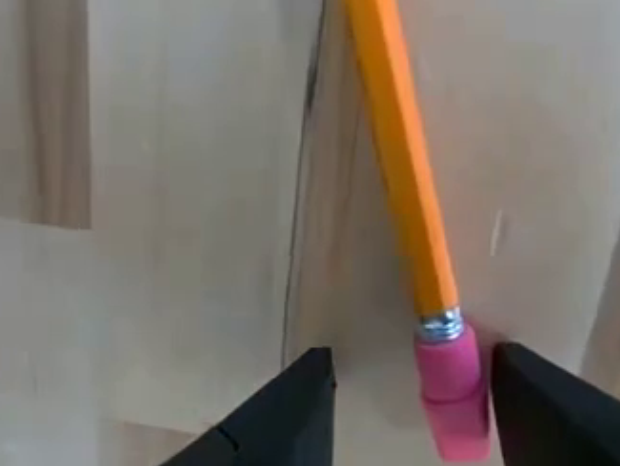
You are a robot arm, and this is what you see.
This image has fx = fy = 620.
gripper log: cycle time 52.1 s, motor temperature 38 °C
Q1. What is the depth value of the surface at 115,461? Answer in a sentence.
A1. Along the camera's viewing axis, the surface at 115,461 is 12.0 cm out.

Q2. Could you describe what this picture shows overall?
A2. An orange pencil with a pink eraser end lies on a pale wooden surface. Two dark gripper fingers reach in from the bottom edge, one on either side of the eraser.

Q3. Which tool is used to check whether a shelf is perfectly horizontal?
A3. A spirit level

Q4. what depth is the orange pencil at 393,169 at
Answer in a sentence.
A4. The orange pencil at 393,169 lies at roughly 9.0 cm from the camera.

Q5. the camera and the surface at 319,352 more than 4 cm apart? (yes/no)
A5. Yes

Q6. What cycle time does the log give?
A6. 52.1 s

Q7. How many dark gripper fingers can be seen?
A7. Two

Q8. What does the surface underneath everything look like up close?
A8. It is pale wood with visible grain, joined pieces in differing shades and a dark crack-like line.

